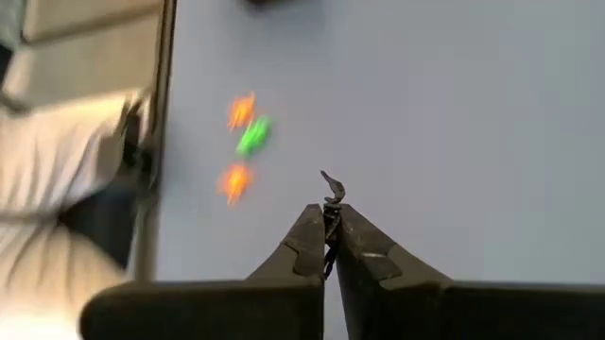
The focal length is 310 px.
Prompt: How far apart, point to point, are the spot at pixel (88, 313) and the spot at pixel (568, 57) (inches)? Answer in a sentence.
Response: The real-world distance between the spot at pixel (88, 313) and the spot at pixel (568, 57) is approximately 14.4 inches.

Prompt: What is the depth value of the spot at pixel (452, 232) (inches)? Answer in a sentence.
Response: The photo places the spot at pixel (452, 232) at a depth of 9.4 inches.

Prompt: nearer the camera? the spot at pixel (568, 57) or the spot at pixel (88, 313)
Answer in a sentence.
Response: Between the spot at pixel (88, 313) and the spot at pixel (568, 57), the nearer to the camera turns out to be the spot at pixel (88, 313).

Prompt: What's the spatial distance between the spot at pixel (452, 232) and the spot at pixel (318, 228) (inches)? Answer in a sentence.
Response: Measured in 3D, the distance from the spot at pixel (452, 232) to the spot at pixel (318, 228) is 7.7 inches.

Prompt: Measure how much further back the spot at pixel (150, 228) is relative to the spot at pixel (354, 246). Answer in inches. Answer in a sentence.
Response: The spot at pixel (150, 228) is farther from the camera than the spot at pixel (354, 246) by 8.6 inches.

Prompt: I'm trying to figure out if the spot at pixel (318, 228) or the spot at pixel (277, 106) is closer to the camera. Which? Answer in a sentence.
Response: Looking at the spot at pixel (318, 228) and the spot at pixel (277, 106), what sits nearer the lens is the spot at pixel (318, 228).

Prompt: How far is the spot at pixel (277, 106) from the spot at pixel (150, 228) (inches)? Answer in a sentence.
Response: distance from the spot at pixel (277, 106) to the spot at pixel (150, 228) is roughly 6.7 inches

